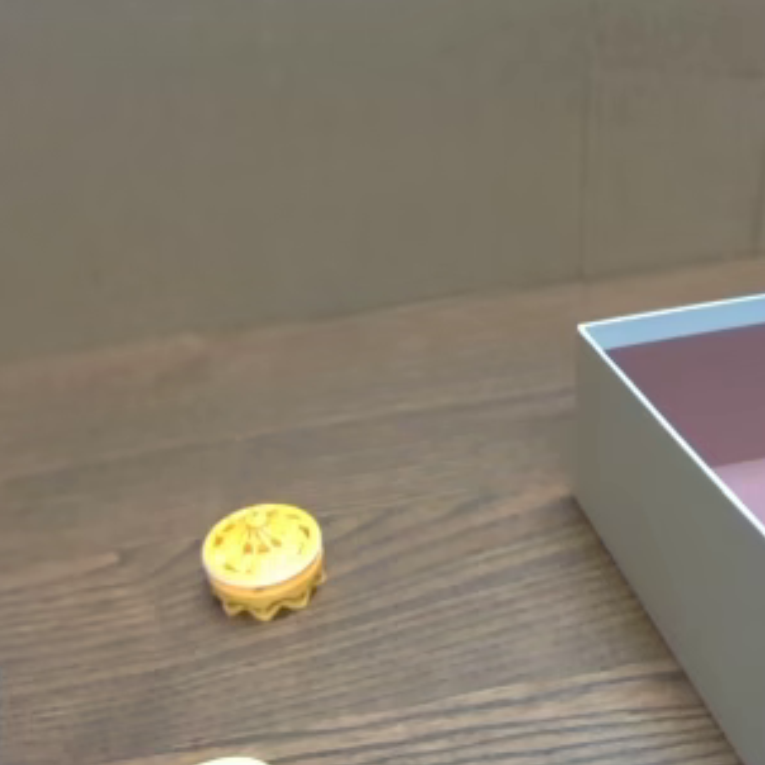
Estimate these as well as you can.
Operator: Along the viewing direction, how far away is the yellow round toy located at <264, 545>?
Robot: I'd estimate 34.8 cm.
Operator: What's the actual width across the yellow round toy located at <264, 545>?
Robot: Just about 4.9 cm.
